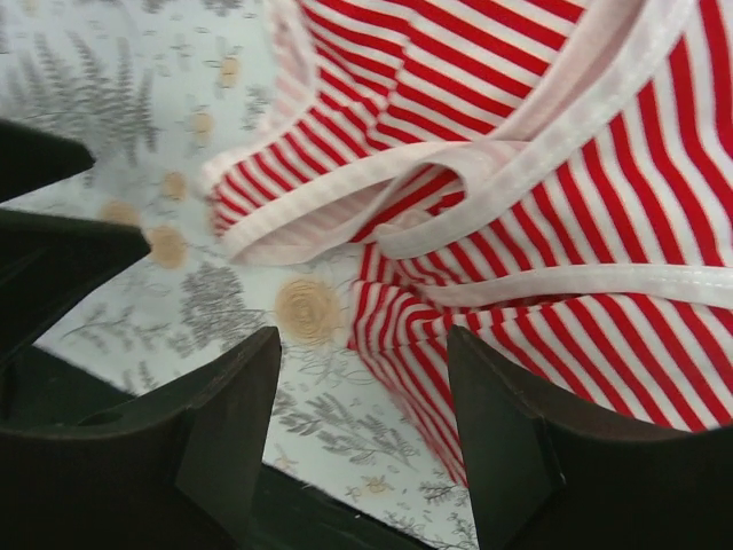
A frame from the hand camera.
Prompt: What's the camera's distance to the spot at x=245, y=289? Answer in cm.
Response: 27.3 centimeters

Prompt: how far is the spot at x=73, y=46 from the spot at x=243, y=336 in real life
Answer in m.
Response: 0.217 meters

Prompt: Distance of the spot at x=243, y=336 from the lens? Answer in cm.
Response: 28.0 centimeters

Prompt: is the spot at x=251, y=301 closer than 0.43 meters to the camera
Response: yes

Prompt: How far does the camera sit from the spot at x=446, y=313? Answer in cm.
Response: 18.5 centimeters

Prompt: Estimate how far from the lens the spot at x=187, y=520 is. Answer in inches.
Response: 2.9 inches

